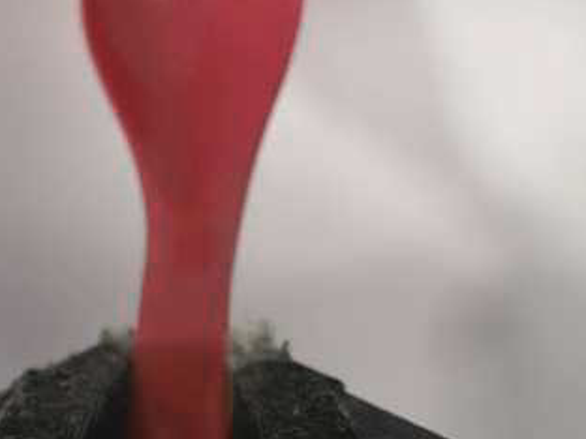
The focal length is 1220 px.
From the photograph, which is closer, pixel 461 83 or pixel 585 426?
pixel 585 426

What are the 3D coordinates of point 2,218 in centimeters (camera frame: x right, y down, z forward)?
(-5.5, 0.0, 23.1)

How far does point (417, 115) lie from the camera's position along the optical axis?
0.238 metres

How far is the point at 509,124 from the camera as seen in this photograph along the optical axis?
230mm

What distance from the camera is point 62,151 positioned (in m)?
0.239

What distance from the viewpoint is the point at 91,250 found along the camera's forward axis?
9.35 inches

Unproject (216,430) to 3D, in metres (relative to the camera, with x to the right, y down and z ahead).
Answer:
(-0.009, 0.026, 0.151)

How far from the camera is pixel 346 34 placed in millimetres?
238

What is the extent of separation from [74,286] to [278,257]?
42 millimetres

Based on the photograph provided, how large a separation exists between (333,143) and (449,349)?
4.8 centimetres

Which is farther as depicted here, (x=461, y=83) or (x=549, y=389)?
(x=461, y=83)

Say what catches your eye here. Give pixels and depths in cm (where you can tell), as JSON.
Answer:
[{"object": "spoon", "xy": [183, 122]}, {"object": "bowl", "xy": [504, 122], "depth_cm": 23.1}]

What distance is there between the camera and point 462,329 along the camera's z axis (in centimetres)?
22.3

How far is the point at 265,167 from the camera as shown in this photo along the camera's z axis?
24.7cm

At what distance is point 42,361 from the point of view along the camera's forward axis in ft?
0.727

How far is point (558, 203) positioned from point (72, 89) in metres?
0.095

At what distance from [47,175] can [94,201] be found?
0.011m
